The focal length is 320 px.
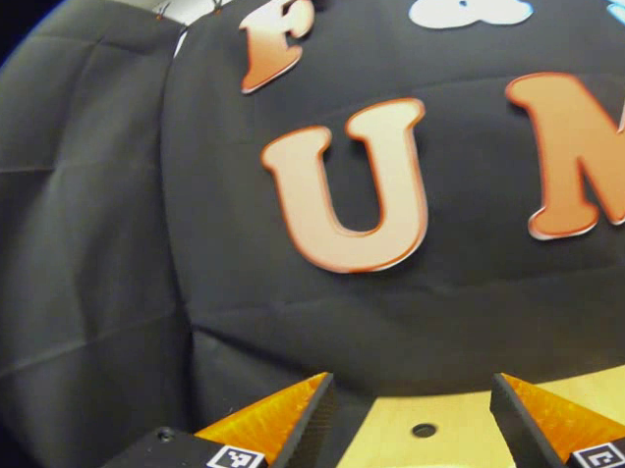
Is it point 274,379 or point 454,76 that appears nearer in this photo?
point 454,76

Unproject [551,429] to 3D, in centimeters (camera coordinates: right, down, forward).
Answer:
(7.4, 7.7, 6.3)

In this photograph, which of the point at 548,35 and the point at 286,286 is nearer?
the point at 548,35

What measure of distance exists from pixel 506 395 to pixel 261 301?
24.44 inches

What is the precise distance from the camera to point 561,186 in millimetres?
390

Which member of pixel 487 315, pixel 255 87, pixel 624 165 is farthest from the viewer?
pixel 255 87

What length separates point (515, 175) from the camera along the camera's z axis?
42.2cm

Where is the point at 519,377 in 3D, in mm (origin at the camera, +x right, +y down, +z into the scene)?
(433, 367, 513)

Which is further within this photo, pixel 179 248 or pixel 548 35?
pixel 179 248

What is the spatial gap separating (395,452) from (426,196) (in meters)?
0.551

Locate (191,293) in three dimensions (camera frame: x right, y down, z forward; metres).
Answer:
(-0.313, 0.158, 0.738)

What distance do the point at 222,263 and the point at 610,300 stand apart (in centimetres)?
83.0

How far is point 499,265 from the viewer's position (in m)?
0.474

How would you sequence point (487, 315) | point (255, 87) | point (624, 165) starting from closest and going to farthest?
point (624, 165) < point (487, 315) < point (255, 87)

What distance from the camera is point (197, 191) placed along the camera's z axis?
0.691 metres

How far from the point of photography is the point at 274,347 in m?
0.700

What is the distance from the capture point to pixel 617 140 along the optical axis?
31.6 centimetres

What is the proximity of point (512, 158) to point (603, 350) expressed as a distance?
525mm

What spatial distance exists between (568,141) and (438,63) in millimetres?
271

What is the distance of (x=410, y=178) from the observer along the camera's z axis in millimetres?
495

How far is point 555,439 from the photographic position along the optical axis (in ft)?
0.185

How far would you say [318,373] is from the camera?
0.696 metres

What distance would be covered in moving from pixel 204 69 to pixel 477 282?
0.851 m
